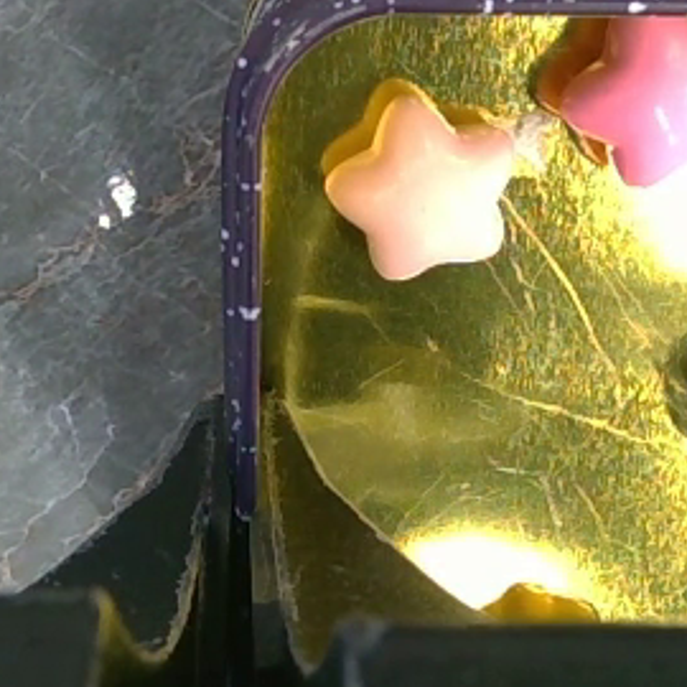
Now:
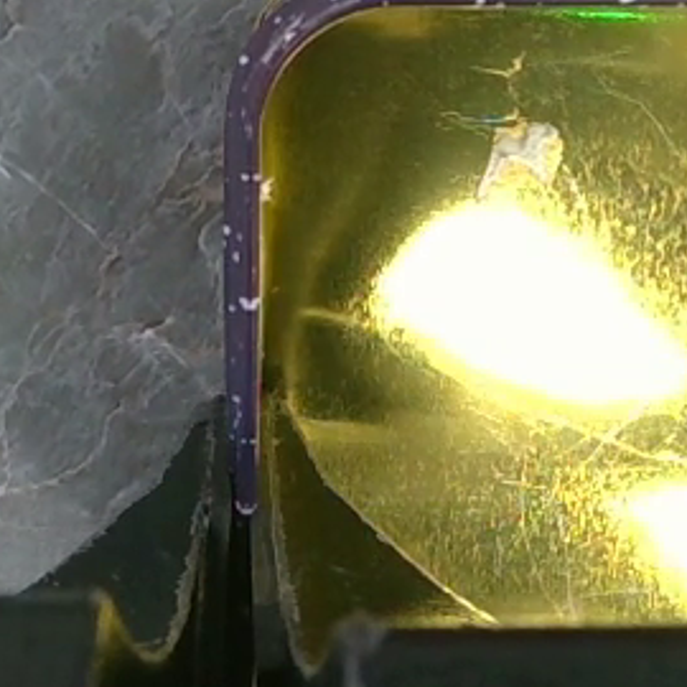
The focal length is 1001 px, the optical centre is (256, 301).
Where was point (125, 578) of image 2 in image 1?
on the gripper
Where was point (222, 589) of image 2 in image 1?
on the gripper
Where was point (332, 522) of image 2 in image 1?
on the gripper
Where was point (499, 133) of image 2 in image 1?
moved
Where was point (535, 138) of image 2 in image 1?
moved
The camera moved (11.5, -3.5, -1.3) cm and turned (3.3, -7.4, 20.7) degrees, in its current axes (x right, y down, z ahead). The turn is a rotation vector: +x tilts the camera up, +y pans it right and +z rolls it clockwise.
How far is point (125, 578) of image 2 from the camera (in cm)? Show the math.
Same point in image 1: it moves with the camera, so can't triangulate
Depth by eye ≈ 8.2 cm
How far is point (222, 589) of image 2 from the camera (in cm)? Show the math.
Same point in image 1: it moves with the camera, so can't triangulate
Depth by eye ≈ 8.1 cm
